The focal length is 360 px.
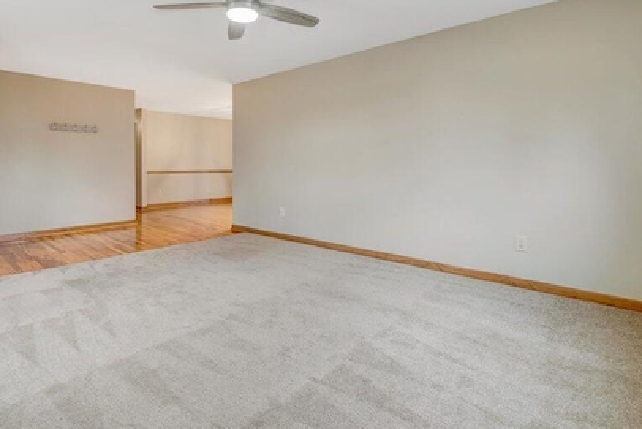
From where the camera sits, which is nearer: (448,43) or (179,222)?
(448,43)

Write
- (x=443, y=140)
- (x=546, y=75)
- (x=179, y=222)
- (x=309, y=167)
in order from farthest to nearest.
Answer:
1. (x=179, y=222)
2. (x=309, y=167)
3. (x=443, y=140)
4. (x=546, y=75)

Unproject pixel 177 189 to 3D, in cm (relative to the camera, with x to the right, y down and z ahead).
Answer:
(-332, -62, 793)

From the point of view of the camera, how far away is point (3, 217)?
14.2 feet

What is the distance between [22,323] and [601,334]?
358 centimetres

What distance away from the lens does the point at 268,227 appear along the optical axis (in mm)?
5174

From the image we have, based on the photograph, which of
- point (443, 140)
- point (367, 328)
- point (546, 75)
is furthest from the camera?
point (443, 140)

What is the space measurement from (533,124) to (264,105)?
326 cm

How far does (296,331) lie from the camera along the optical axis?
234 centimetres

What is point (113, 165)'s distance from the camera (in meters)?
5.39

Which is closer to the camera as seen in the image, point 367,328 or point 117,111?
point 367,328

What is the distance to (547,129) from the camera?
10.1ft

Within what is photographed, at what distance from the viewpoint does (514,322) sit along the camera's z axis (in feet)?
8.72

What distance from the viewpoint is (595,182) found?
296 centimetres

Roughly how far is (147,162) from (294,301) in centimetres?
585

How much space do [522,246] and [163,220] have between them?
5.28 m

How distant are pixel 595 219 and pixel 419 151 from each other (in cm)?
143

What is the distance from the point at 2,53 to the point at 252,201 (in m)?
3.49

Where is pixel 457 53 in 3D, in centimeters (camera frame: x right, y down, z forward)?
(123, -152, 339)

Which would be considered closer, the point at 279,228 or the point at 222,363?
the point at 222,363

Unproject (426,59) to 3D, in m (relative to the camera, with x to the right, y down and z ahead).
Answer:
(1.00, -1.55, 3.57)

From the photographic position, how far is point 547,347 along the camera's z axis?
2341mm

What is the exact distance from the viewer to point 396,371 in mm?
1996
